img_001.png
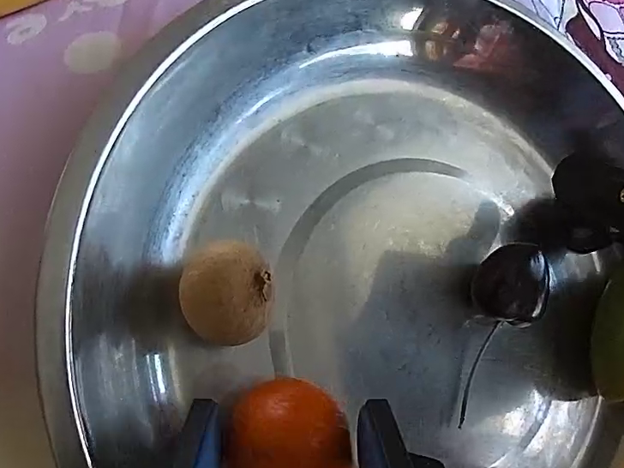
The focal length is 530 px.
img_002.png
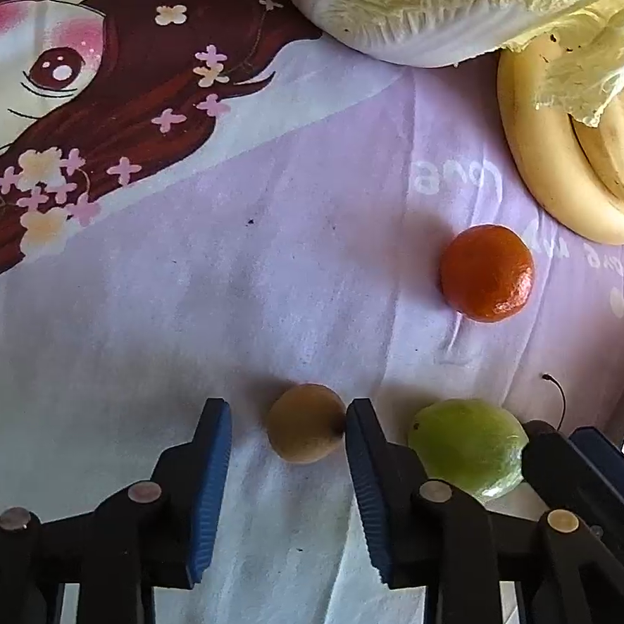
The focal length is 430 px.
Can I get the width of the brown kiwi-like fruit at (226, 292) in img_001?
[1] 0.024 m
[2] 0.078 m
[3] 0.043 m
1
